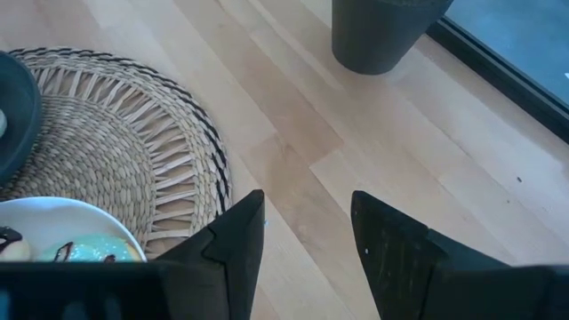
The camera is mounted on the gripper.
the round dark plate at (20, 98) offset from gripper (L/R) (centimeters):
25.8 to the left
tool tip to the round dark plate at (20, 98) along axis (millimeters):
174
